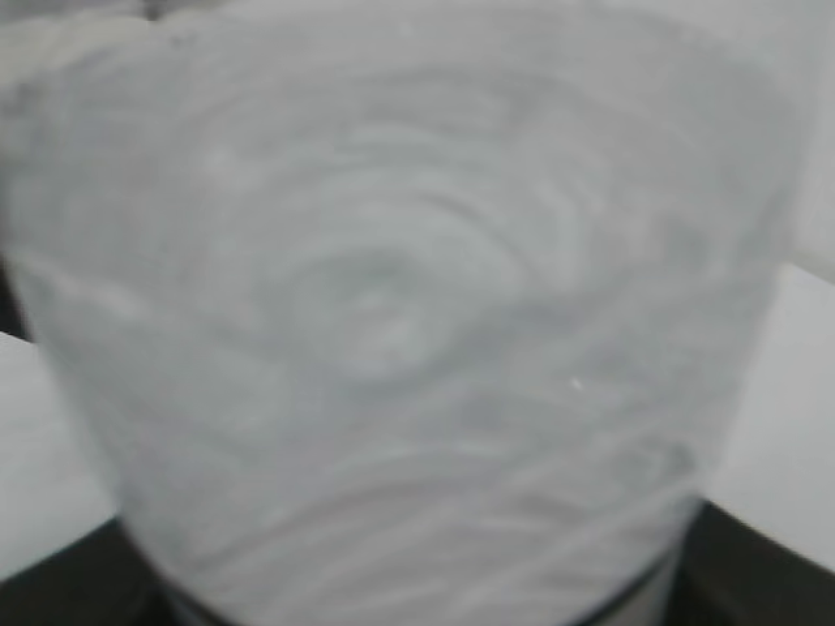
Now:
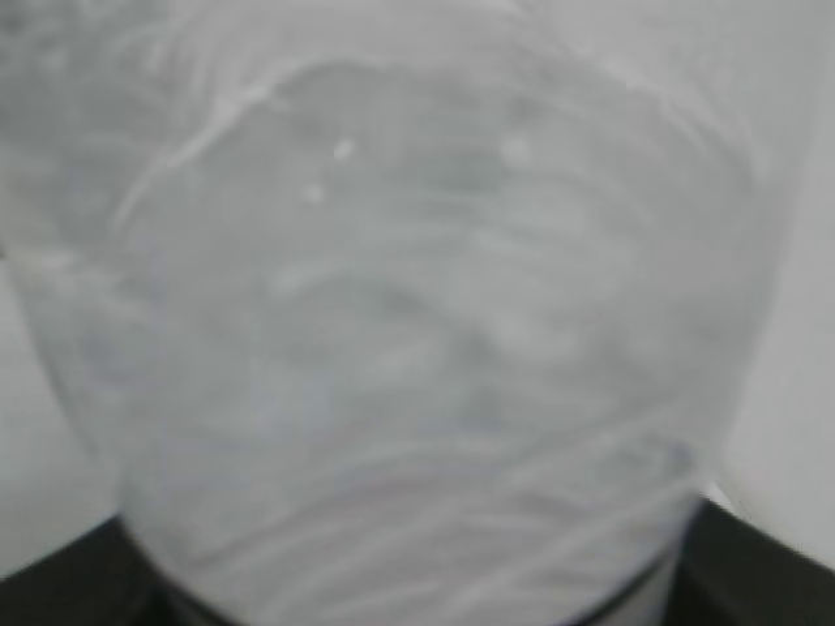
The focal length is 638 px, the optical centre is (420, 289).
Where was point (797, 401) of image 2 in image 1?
out of view
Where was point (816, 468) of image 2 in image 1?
out of view
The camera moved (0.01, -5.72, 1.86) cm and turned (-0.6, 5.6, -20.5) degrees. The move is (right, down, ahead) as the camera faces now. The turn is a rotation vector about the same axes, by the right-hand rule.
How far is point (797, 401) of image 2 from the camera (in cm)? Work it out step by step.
In image 1: out of view, so can't triangulate
Depth by eye ≈ 40.3 cm
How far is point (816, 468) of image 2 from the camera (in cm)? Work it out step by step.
In image 1: out of view, so can't triangulate
Depth by eye ≈ 39.4 cm
